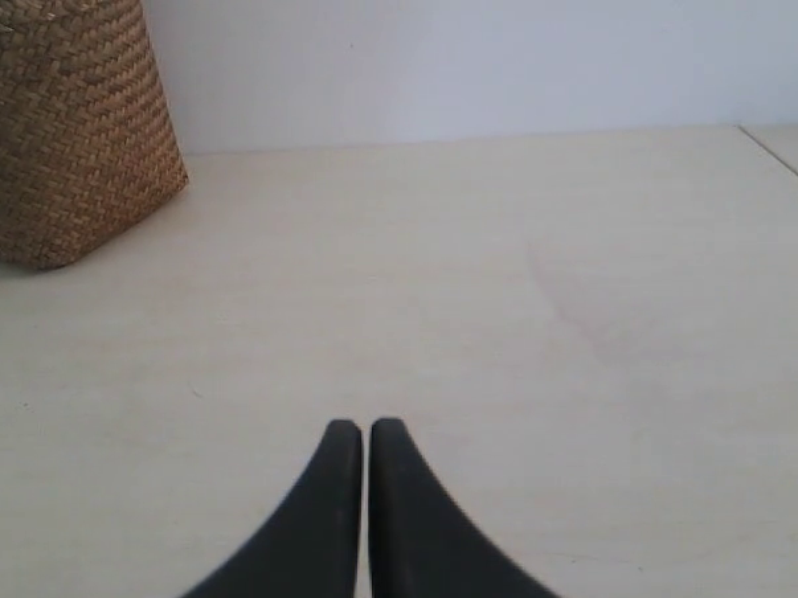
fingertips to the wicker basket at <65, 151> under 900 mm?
Yes
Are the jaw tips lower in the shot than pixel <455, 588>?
No
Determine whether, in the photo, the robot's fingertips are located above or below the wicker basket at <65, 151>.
Below
